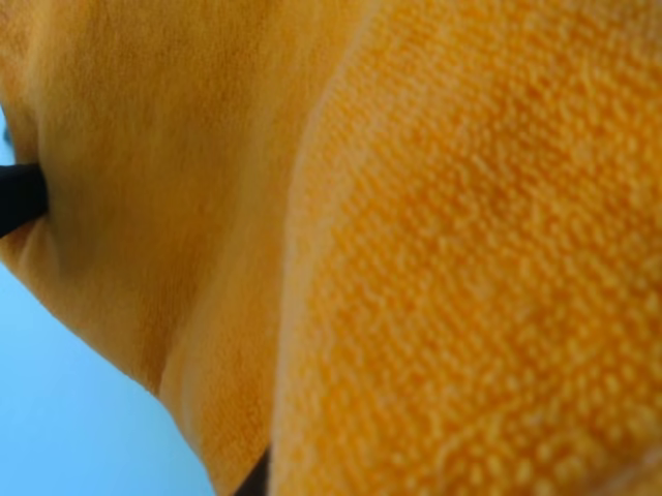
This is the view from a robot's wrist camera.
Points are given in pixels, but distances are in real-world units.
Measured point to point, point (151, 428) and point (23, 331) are 11.1 centimeters apart.
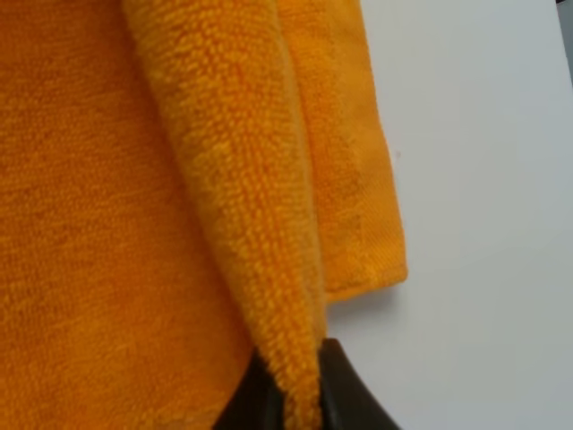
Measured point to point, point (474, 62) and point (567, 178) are 7.5 centimeters apart.
